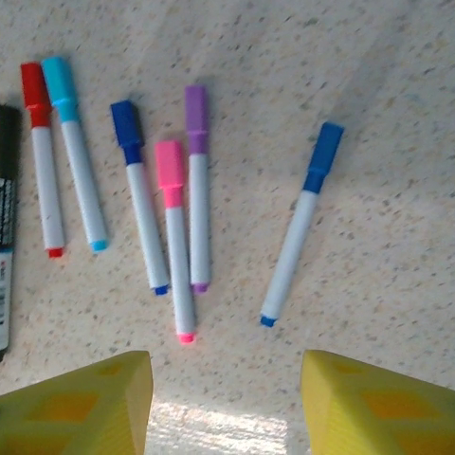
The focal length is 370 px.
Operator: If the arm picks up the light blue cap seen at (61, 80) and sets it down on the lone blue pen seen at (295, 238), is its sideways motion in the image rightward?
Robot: Yes
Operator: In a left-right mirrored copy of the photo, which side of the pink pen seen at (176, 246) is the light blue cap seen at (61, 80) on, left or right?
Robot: Right
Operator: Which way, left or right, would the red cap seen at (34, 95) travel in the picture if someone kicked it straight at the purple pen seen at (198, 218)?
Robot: Right
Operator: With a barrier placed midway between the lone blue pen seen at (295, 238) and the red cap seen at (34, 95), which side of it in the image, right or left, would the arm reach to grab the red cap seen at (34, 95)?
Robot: Left
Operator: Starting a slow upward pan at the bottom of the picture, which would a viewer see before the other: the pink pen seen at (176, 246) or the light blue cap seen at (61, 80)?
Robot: The pink pen
